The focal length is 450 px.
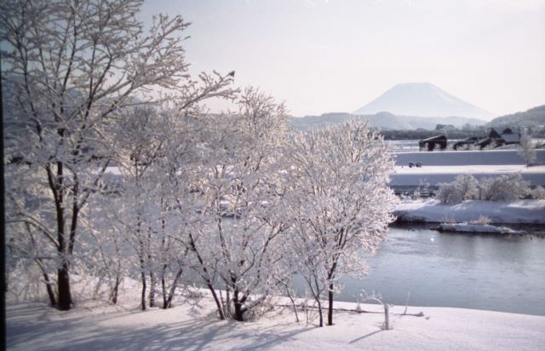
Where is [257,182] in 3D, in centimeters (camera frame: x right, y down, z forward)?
(-32, 16, 977)

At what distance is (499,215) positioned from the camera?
97.2 ft

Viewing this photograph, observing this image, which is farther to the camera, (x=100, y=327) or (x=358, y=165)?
(x=358, y=165)

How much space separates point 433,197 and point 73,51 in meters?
32.6

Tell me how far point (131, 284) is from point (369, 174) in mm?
7003

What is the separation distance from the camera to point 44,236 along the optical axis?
9180 millimetres

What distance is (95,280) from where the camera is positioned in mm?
11094

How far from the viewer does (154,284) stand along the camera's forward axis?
905cm

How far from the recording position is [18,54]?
852cm

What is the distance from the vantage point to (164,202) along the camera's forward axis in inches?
342

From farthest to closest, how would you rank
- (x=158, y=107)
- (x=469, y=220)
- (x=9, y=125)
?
(x=469, y=220), (x=158, y=107), (x=9, y=125)

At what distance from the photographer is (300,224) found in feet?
31.8

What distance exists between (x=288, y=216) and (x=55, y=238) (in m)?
4.74

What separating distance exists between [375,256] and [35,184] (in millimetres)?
14636

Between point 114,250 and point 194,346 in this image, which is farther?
point 114,250

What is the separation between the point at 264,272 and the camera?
9367mm

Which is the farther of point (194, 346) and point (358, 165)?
point (358, 165)

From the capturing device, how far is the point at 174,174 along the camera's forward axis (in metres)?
8.55

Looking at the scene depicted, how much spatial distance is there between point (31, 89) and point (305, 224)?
6.00m

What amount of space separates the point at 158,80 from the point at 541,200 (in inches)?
1197

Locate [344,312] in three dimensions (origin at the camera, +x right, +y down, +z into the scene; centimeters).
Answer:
(180, 342, 1122)

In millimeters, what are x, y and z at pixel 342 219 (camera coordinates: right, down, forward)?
(1522, 950, 9711)

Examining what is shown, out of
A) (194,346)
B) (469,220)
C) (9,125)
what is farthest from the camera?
(469,220)
